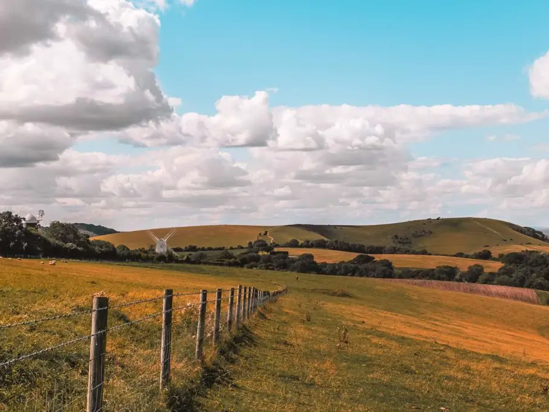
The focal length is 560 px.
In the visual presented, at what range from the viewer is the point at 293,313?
127 ft

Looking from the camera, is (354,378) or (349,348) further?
(349,348)

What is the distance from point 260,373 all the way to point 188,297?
21543mm

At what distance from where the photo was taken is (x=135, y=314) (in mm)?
24791

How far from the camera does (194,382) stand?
12.9 metres

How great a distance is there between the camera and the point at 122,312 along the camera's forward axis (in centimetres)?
2434

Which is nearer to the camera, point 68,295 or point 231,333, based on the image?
point 231,333

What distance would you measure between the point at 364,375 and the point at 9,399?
1170cm

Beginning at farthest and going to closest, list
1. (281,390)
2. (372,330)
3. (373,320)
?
(373,320)
(372,330)
(281,390)

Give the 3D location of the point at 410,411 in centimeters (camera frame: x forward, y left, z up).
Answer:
(1436, -347, -524)

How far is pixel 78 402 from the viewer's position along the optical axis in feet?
33.8

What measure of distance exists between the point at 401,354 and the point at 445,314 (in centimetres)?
5709

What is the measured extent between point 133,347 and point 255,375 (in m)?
4.57

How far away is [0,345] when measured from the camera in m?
12.7

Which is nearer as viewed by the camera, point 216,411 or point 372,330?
point 216,411

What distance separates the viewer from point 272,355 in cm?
1905

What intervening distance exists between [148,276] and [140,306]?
5211 centimetres

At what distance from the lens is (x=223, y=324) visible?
68.0 ft

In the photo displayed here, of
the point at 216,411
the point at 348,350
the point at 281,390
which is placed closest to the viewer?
the point at 216,411

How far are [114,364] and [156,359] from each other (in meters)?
1.05

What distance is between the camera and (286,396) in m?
13.7

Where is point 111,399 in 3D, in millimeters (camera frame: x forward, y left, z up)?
(10052, 2913, -3466)

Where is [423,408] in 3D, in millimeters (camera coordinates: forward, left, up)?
(14944, -3964, -5360)
